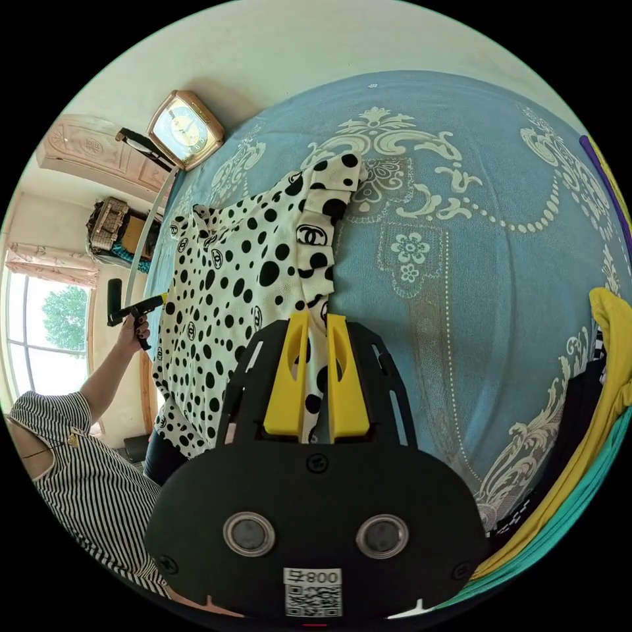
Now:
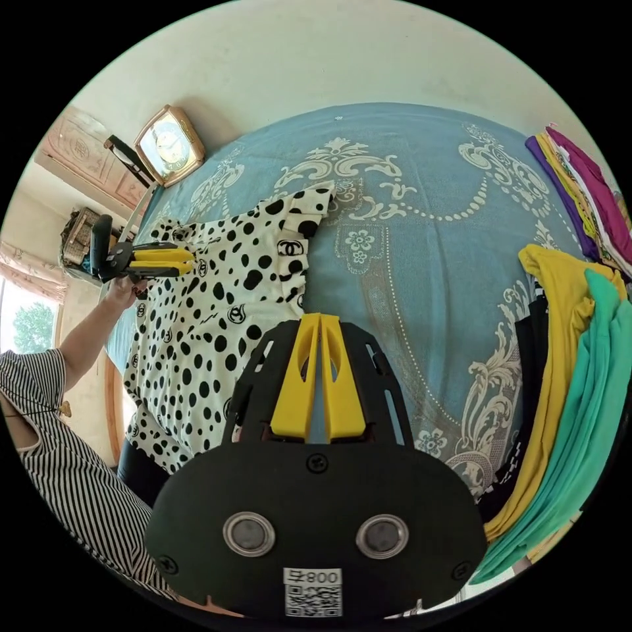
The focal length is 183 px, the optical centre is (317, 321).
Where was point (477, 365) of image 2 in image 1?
[519, 426]
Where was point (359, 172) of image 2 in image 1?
[406, 150]
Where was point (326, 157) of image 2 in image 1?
[363, 131]
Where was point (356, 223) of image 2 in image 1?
[406, 222]
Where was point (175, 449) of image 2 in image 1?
[200, 444]
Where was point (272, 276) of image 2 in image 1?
moved
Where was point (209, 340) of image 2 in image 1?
[230, 349]
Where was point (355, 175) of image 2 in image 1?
[402, 154]
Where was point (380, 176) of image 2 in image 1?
[434, 158]
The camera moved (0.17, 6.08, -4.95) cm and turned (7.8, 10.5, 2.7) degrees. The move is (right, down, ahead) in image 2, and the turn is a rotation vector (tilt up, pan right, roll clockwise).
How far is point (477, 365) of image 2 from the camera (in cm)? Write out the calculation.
In image 1: (519, 426)
Lens distortion: too large to triangulate
Depth ≈ 16.8 cm
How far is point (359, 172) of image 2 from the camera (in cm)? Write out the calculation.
In image 1: (406, 150)
Lens distortion: too large to triangulate
Depth ≈ 28.4 cm
